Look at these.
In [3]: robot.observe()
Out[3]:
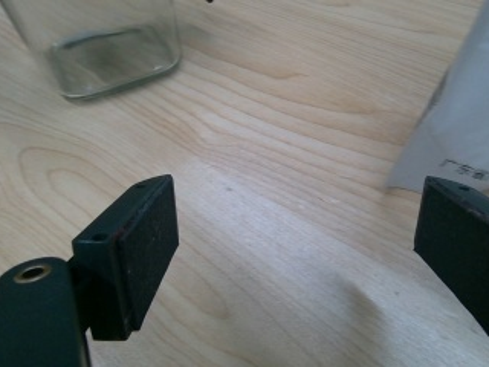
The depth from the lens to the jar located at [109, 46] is 16.5 cm.
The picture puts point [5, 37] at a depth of 22.4 cm.
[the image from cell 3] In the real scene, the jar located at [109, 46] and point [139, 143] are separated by 4.9 cm, point to point.
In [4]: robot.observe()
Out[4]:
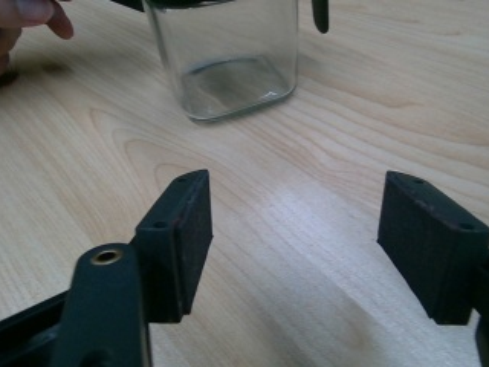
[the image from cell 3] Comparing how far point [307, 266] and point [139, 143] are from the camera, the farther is point [139, 143].
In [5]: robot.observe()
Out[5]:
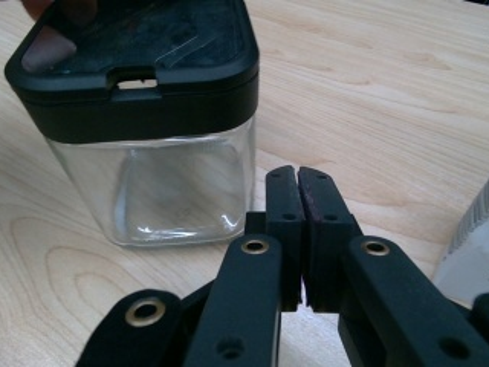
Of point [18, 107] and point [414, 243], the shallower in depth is point [414, 243].
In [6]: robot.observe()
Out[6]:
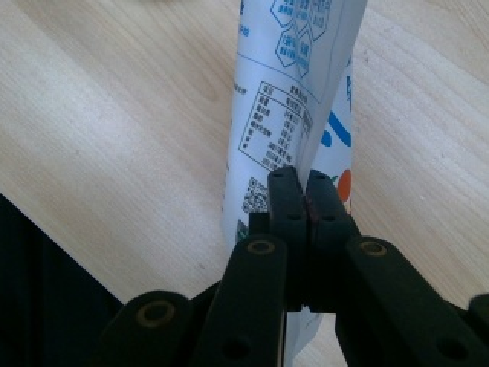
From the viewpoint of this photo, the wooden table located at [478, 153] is 19.2 cm away.
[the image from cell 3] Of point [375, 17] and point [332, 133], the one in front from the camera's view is point [332, 133].
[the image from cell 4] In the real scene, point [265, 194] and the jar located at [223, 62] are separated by 7.0 cm, point to point.
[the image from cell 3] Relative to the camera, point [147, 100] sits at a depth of 18.3 cm.
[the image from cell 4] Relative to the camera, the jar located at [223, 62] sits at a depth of 16.7 cm.
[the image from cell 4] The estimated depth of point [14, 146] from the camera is 20.2 cm.
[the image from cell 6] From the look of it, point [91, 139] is 20.9 cm from the camera.
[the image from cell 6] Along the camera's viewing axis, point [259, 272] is 6.4 cm out.
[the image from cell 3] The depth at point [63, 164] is 15.8 cm.
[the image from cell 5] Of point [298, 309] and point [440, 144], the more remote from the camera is point [440, 144].
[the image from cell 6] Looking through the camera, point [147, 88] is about 20.3 cm away.
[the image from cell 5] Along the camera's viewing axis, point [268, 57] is 27.8 cm out.
